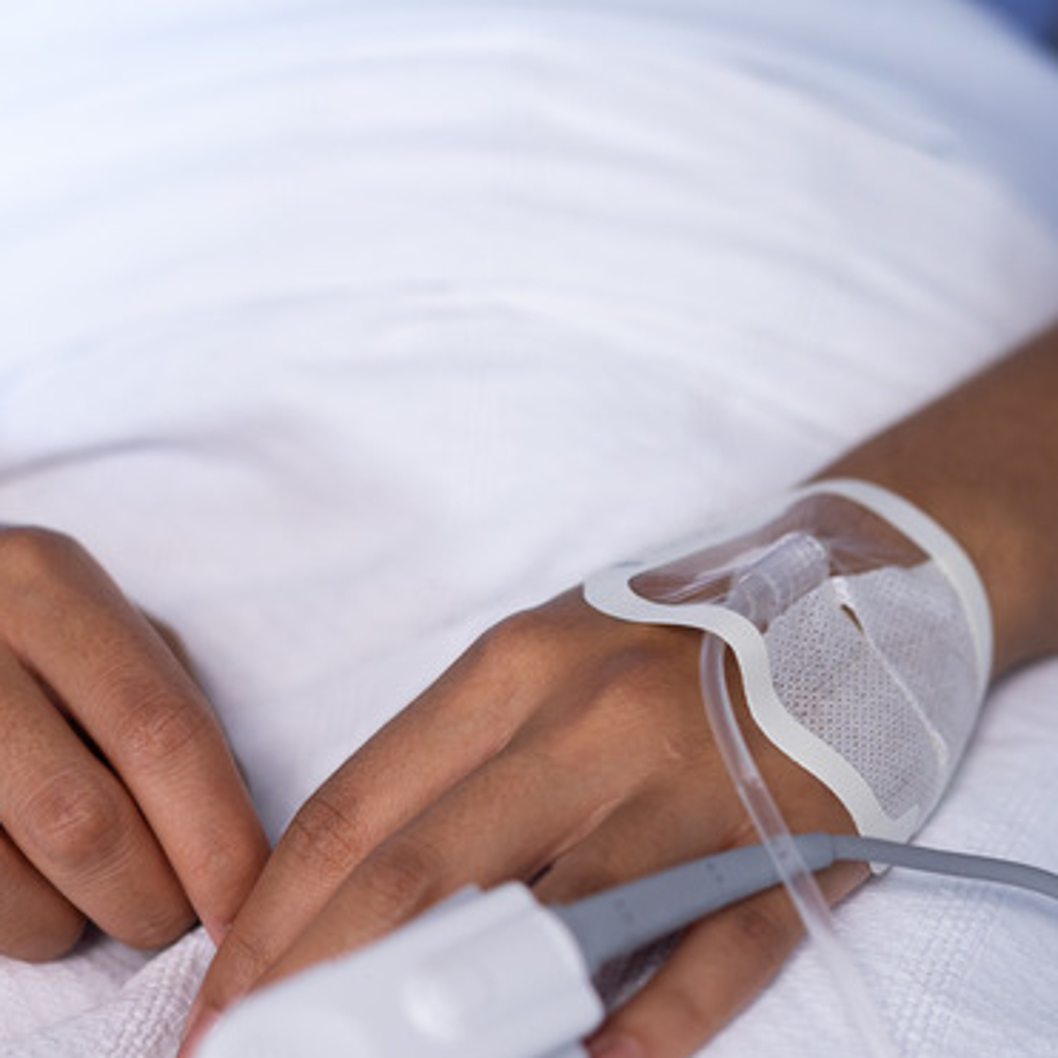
1. How wide is the medical tape, for grasping purposes?
A. 5.9 cm
B. 12.8 cm
A. 5.9 cm
2. quick check: the white finger sensor or the medical tape closer to cam?
A. the white finger sensor
B. the medical tape
A. the white finger sensor
